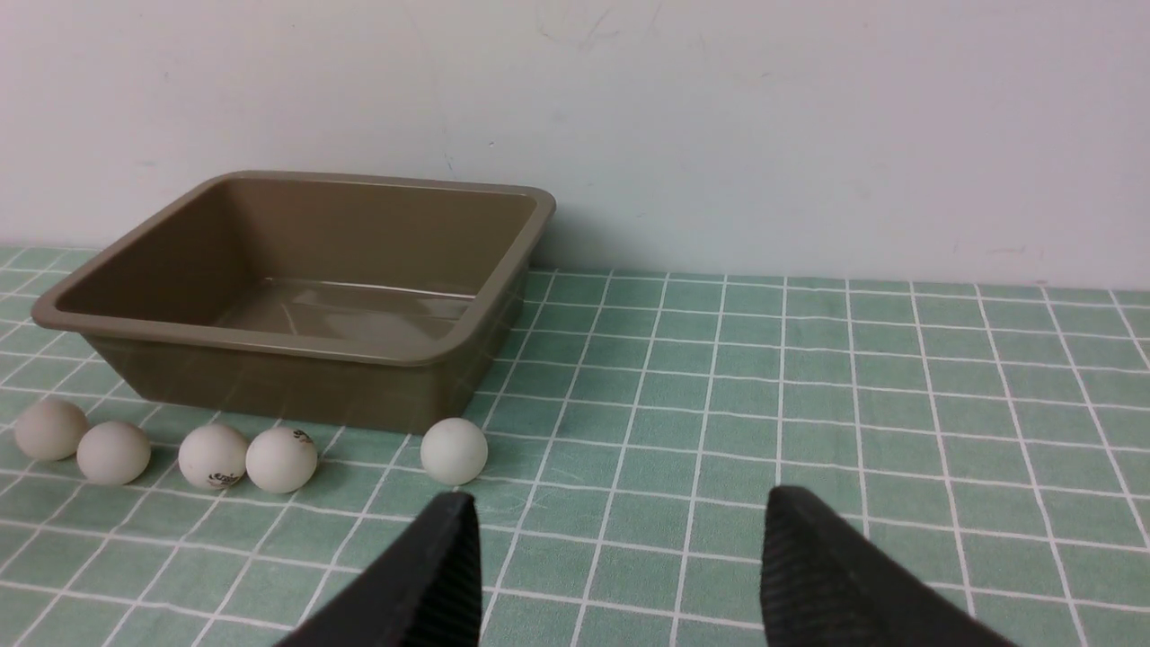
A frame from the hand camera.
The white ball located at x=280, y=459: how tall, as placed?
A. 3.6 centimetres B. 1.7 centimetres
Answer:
A
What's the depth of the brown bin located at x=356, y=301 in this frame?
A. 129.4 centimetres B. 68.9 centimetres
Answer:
B
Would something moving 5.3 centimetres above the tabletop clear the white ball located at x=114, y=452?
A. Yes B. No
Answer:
A
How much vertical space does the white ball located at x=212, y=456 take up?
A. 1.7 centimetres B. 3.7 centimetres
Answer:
B
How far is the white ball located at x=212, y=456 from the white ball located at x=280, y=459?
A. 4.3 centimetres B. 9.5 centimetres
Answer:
A
